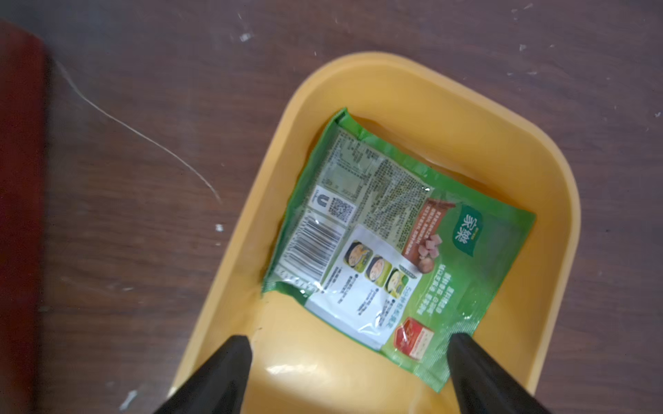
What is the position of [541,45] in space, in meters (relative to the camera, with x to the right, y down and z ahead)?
(0.185, -0.140, 0.213)

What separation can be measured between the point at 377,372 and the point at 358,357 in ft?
0.060

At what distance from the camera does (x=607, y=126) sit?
0.708ft

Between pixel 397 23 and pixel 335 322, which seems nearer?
pixel 335 322

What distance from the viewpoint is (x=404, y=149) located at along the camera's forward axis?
0.586 feet

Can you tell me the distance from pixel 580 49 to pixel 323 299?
0.315 m

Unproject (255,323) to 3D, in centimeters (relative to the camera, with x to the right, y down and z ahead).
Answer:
(-6.2, 7.9, 17.0)

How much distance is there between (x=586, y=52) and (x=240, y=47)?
31.3 centimetres

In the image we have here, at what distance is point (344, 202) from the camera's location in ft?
0.540

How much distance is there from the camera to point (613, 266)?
0.208 meters

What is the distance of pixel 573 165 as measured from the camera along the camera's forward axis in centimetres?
21.0

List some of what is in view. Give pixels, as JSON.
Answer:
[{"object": "yellow tub", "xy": [430, 93]}]

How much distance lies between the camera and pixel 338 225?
0.165 meters

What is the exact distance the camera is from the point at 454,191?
17.0 cm

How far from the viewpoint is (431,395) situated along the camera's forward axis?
17.9cm

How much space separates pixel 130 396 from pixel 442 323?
225 millimetres
